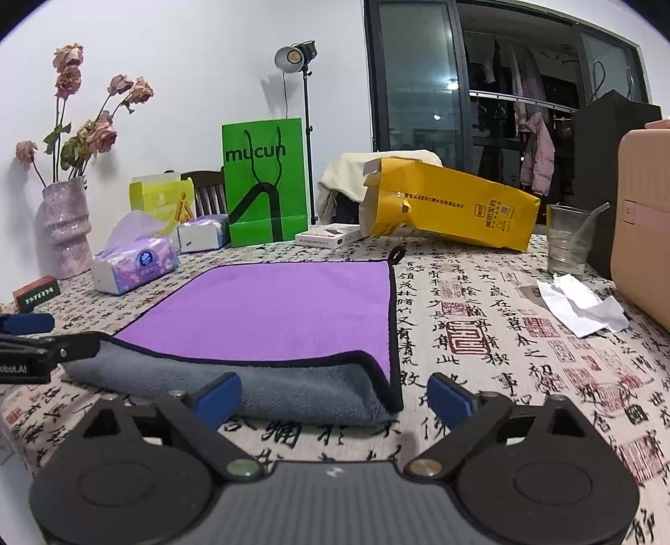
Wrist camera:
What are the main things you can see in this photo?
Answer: A table with a printed cloth holds a purple and grey towel, a vase of flowers, tissue packs, a green bag, a yellow bag, a glass and a crumpled white tissue, with a lamp and hanging clothes behind.
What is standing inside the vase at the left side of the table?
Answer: Flowers
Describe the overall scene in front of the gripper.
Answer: Black gripper parts with blue pads face a table covered in a cloth printed with dark characters and red seal marks. A purple cloth with a black border is spread out, its near edge folded to show a grey underside, and bags, tissues and a glass are placed around it. Behind the table are a white wall, a lamp on a stand and an open sliding door with clothes hanging beyond it.
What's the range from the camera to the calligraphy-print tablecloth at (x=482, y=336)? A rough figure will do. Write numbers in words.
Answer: Twenty-five centimetres.
